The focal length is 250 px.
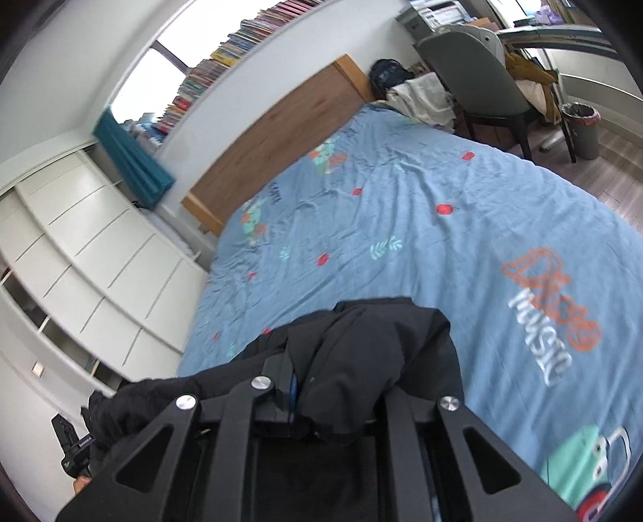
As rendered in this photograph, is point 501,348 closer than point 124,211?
Yes

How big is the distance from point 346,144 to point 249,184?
790 millimetres

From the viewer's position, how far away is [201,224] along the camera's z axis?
6.201 ft

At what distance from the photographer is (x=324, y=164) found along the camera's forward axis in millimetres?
1185

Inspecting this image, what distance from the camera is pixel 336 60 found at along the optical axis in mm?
1111

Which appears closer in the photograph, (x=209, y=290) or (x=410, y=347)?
(x=410, y=347)

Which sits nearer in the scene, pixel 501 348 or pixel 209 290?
pixel 501 348

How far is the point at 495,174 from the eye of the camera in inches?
17.87

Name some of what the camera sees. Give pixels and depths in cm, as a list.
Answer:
- blue printed bedspread (442,201): 52.5 cm
- wooden headboard (281,133): 142.1 cm

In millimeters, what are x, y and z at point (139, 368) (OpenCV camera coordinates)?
(-997, 544, 1025)

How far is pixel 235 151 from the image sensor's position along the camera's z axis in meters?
1.485

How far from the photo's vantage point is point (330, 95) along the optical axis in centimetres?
127.2

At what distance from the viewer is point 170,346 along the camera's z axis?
50.57 inches

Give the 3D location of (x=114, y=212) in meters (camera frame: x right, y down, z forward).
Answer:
(-1.466, -0.422, 1.283)

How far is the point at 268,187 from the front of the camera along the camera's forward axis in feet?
4.867

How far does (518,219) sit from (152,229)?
2.070m

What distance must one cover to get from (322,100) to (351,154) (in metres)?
0.568

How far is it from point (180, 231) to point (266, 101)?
4.201 ft
